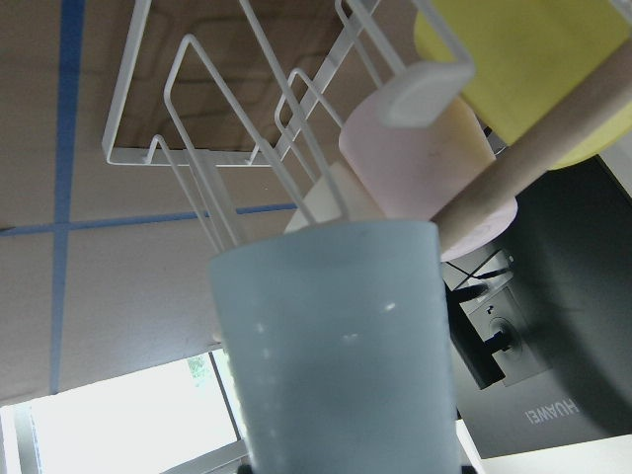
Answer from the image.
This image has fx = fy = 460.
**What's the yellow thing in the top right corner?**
looks like a yellow cup

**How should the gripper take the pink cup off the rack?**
Grip it gently by the sides and ease it clear of the wire prongs without knocking its neighbours.

**What is the depth value of the pale blue cup seen at (335, 347)?**
around 10.2 cm

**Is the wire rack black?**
no, it's white

